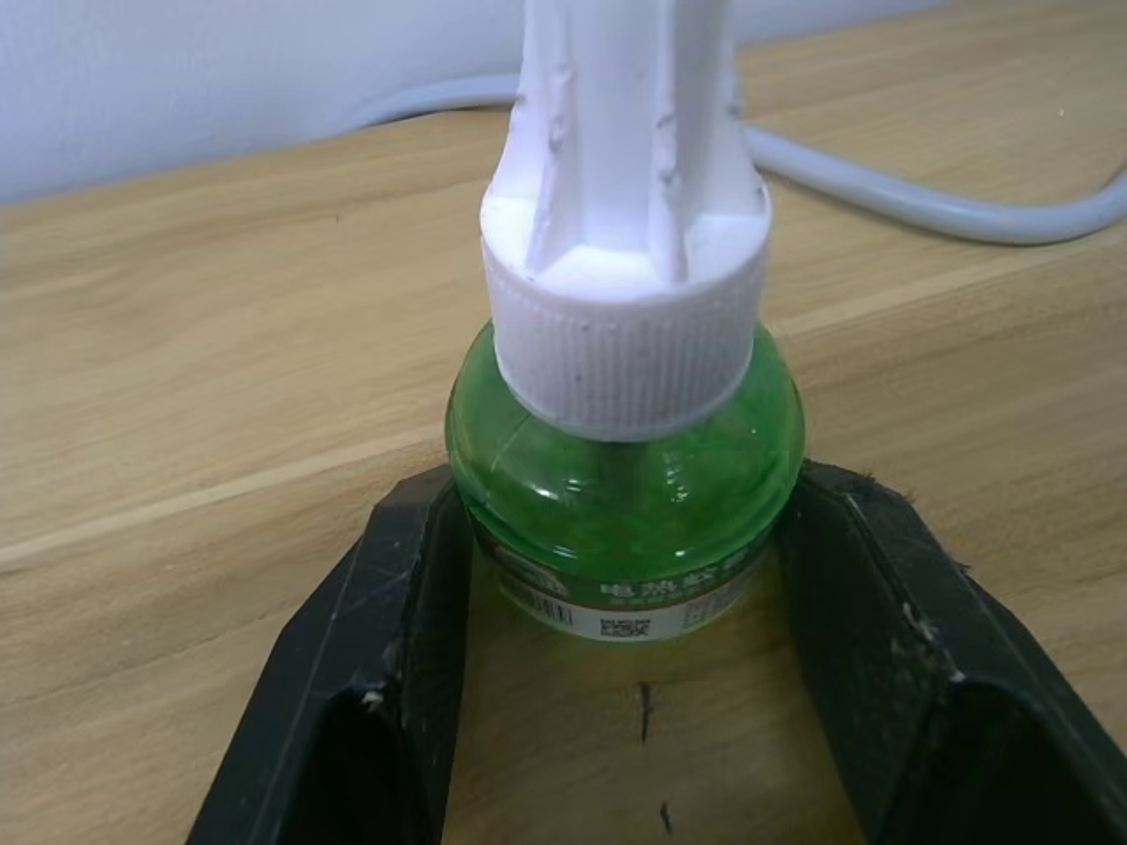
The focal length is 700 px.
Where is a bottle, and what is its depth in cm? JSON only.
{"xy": [624, 414], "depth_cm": 6.4}
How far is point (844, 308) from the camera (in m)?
0.13
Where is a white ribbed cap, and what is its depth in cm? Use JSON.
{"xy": [627, 210], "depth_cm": 5.7}
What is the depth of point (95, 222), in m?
0.16
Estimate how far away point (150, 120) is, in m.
0.17
